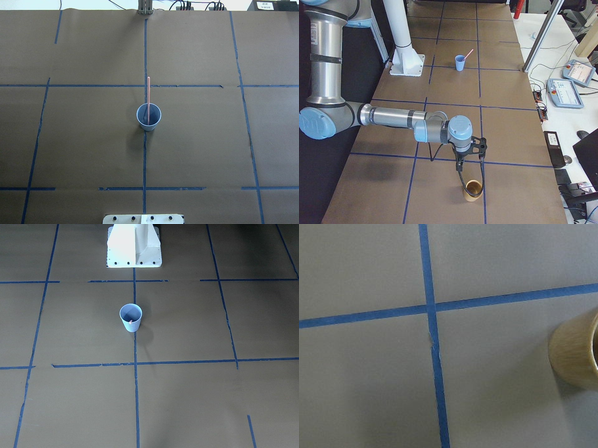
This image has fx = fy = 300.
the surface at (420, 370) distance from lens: 36 centimeters
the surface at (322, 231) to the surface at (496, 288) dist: 22 centimeters
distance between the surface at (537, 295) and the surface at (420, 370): 16 centimeters
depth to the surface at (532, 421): 34 centimeters
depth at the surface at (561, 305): 35 centimeters
